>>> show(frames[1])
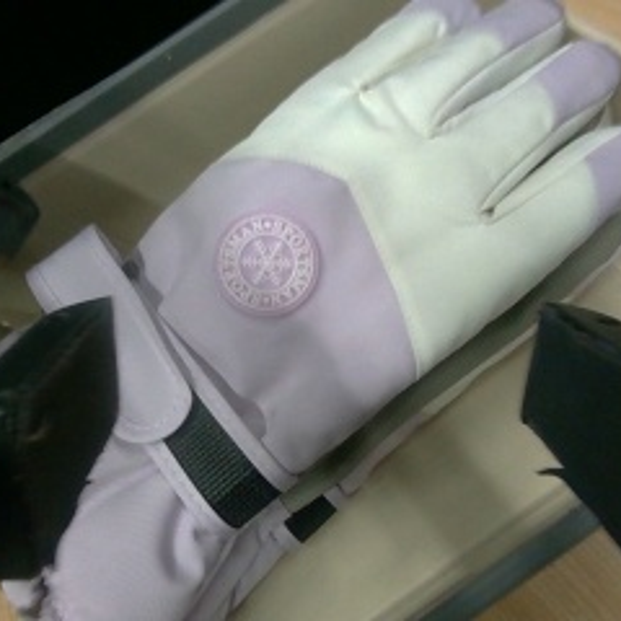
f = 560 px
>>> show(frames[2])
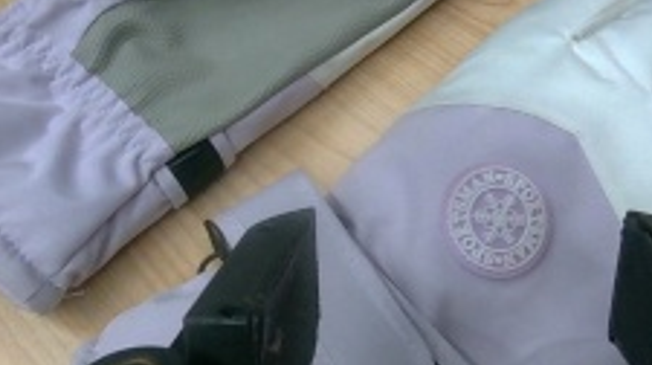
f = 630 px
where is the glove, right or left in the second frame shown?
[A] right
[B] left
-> [B] left
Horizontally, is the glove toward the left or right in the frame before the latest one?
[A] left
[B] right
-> [B] right
